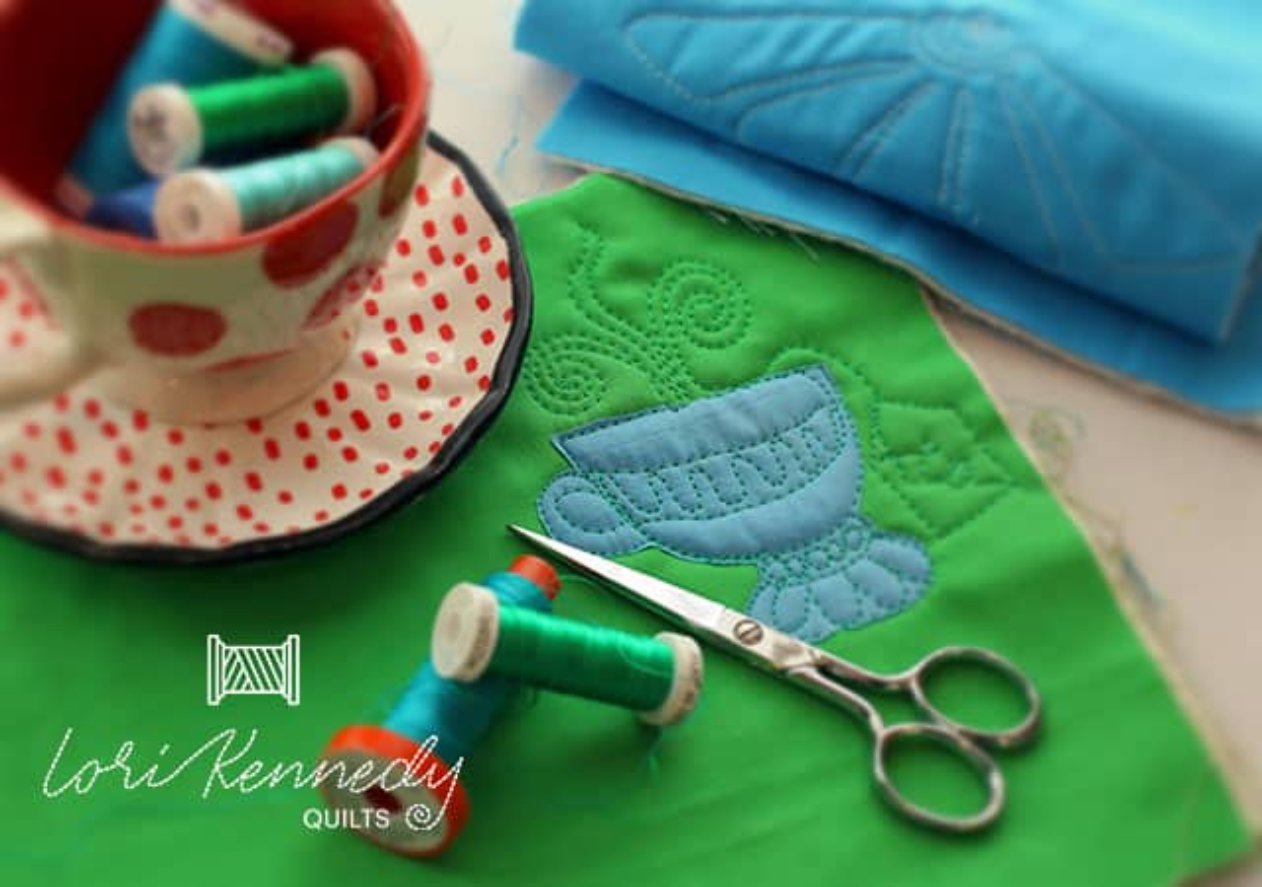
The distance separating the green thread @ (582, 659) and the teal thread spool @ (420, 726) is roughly 2.8 cm.
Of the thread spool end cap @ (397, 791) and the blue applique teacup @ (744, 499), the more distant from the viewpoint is the blue applique teacup.
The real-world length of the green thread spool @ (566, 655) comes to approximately 4.5 cm.
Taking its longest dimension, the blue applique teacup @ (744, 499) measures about 7.1 cm.
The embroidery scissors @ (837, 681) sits 37.6 cm from the camera.
